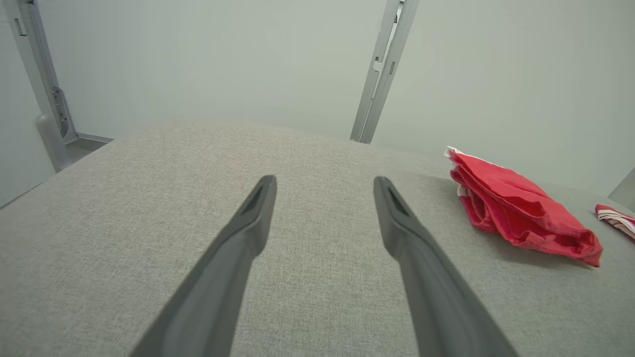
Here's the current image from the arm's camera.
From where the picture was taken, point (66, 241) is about 8in away.
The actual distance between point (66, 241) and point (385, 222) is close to 11in.
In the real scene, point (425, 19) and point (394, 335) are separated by 28in, point to point.
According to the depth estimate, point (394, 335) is 7in from the camera.
